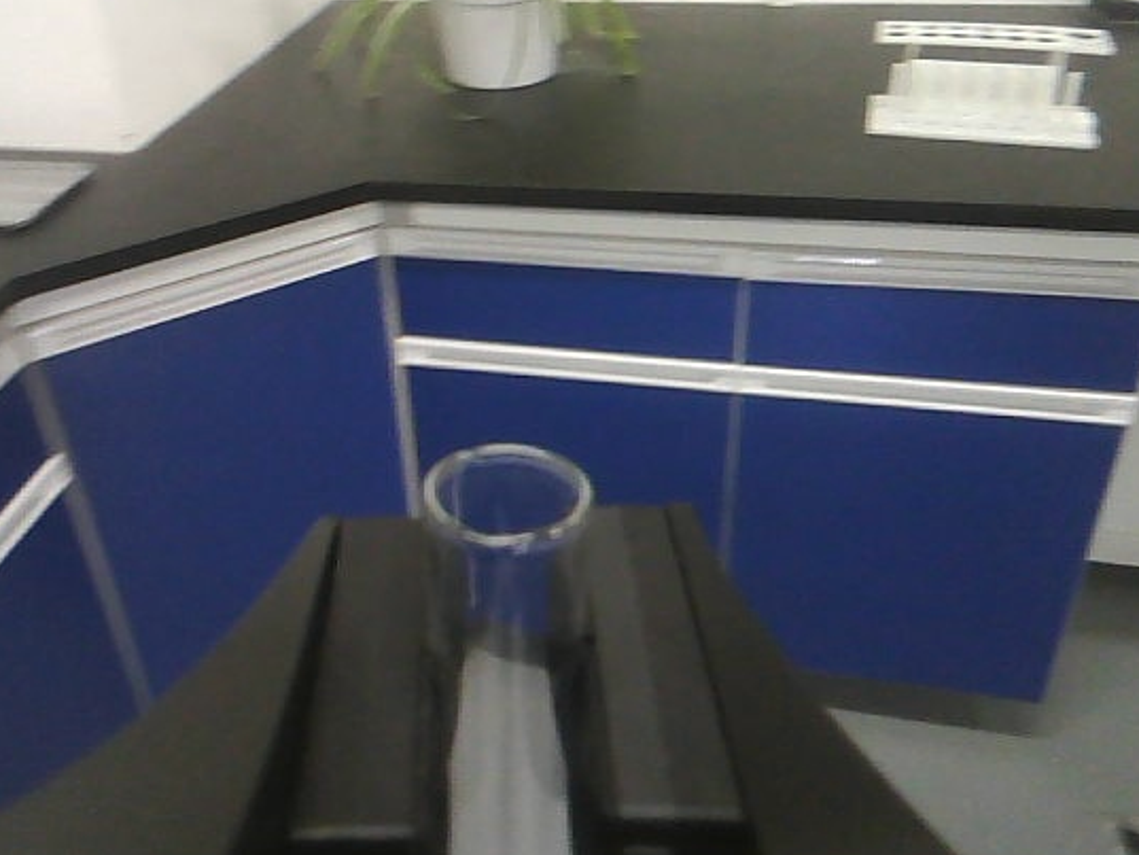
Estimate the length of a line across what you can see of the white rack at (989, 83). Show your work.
True span: about 12.1 cm
Edge pixels: (986, 140), (994, 23)
Apparent span = sqrt((994 - 986)^2 + (140 - 23)^2) = 117 px
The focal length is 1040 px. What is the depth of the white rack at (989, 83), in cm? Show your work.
Depth = focal length * true span / apparent span = 1040 * 12.1 / 117 = 107.6 cm
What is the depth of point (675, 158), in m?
1.086
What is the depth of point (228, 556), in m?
1.201
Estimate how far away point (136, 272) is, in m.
0.983
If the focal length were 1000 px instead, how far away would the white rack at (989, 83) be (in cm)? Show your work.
Depth = focal length * true span / apparent span = 1000 * 12.1 / 117 = 103.4 cm
